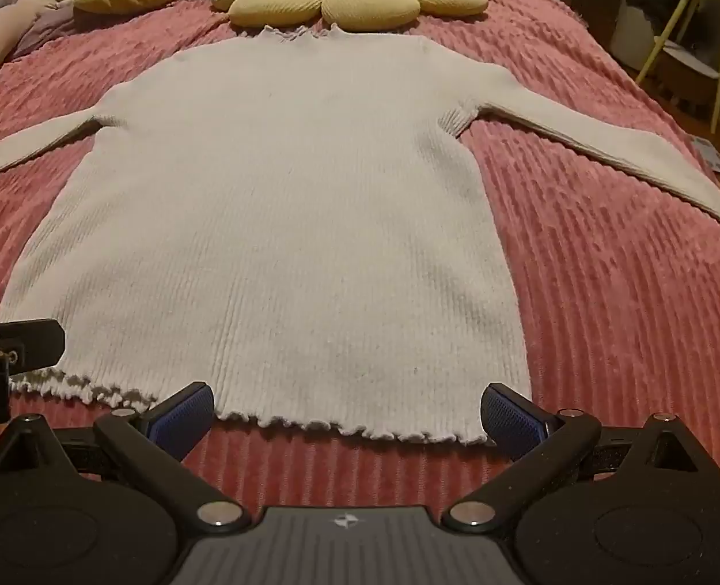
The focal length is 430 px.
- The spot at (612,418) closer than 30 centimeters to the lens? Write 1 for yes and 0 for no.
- 1
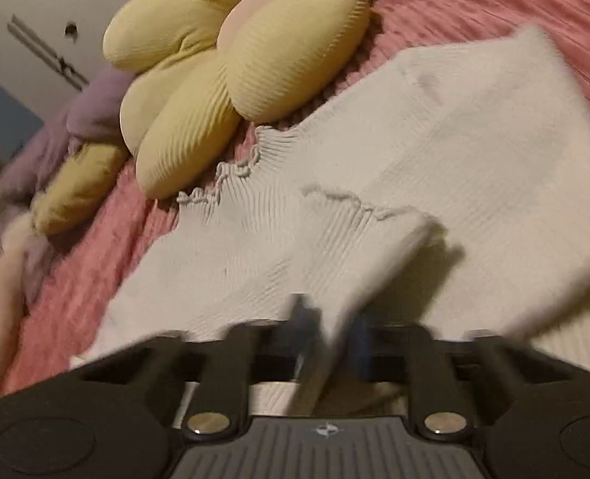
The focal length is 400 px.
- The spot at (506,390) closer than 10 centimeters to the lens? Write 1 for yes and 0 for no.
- 1
